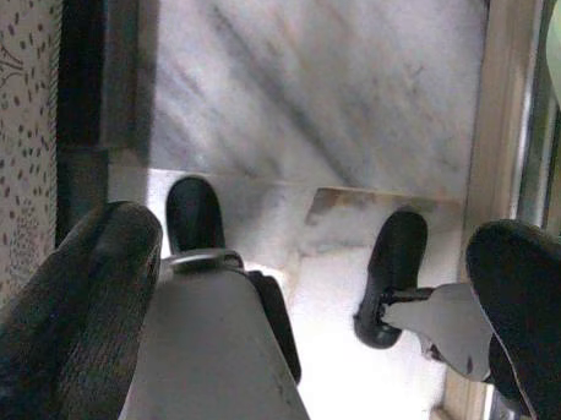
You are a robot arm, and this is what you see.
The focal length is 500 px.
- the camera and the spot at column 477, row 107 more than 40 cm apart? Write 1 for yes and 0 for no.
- 1
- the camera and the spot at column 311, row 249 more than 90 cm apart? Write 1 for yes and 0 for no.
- 0
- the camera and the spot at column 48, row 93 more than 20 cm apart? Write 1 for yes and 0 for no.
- 1
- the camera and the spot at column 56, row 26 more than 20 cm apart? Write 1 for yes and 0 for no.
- 1
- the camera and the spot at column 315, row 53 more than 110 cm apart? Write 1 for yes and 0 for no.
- 0
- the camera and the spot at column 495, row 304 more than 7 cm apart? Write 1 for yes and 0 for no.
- 1
